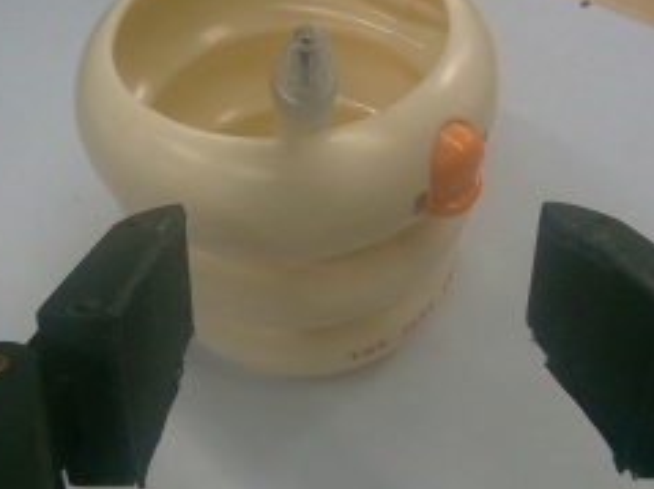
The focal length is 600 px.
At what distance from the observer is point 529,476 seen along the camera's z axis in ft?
0.571

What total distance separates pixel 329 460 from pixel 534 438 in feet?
0.206

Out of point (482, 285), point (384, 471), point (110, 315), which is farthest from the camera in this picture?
point (482, 285)

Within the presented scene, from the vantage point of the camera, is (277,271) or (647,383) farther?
(277,271)

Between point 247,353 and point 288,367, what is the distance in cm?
1.3

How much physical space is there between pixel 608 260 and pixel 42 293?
0.194 m

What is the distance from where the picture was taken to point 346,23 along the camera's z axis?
180 mm

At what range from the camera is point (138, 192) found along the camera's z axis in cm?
13.2

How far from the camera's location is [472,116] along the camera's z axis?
0.130 metres

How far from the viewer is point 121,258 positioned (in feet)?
0.272

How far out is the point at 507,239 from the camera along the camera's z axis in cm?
22.2

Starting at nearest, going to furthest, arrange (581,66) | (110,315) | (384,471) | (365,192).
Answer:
1. (110,315)
2. (365,192)
3. (384,471)
4. (581,66)

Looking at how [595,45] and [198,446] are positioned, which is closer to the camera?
[198,446]

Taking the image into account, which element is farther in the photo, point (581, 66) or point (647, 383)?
point (581, 66)

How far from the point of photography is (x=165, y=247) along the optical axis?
88 millimetres

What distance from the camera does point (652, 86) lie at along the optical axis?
268mm

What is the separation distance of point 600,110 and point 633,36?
59mm

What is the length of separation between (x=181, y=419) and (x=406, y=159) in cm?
11.5

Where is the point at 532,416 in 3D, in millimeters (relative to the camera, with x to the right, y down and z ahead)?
(63, 53, 184)

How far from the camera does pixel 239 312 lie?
0.517 ft

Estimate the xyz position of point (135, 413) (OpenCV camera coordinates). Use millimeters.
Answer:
(-24, 22, 75)

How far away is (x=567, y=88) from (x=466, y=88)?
16.3 cm

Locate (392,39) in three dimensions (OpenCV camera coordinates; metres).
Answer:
(0.019, -0.061, 0.177)
